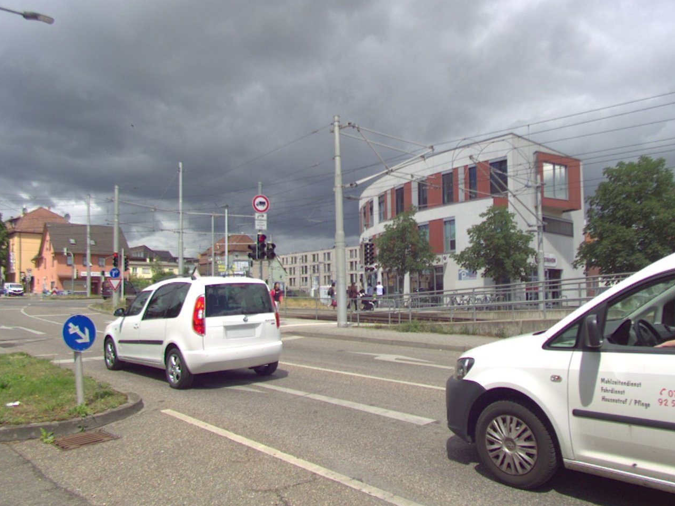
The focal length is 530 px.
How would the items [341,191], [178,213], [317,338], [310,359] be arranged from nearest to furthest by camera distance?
1. [310,359]
2. [317,338]
3. [341,191]
4. [178,213]

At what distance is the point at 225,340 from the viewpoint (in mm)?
7433

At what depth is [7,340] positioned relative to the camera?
17191mm

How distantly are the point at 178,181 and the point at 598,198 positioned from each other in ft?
97.3

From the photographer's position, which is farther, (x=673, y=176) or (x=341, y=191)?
(x=673, y=176)

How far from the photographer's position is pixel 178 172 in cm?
4147

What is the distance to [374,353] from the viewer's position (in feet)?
38.7

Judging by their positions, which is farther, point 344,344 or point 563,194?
point 563,194

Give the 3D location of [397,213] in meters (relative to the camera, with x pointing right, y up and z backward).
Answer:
(5.84, 3.73, -51.28)

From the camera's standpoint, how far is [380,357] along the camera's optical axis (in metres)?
11.0

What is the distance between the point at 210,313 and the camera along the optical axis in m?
7.65

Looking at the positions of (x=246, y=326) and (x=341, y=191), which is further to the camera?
(x=341, y=191)

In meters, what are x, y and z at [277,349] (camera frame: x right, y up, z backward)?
(-0.91, -1.44, -8.07)

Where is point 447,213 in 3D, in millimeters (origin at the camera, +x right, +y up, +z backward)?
(9322, 3210, -44730)

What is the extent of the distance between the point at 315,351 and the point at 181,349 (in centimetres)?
567

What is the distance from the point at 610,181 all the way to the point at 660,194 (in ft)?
8.90

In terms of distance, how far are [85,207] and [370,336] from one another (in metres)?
49.9

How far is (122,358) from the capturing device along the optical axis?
894 centimetres

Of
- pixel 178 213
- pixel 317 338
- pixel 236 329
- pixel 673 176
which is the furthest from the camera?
pixel 178 213

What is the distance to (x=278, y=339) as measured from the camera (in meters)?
8.22

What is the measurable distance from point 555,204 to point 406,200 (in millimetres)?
13251

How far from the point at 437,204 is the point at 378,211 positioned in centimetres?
1054

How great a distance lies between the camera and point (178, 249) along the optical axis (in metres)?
40.9
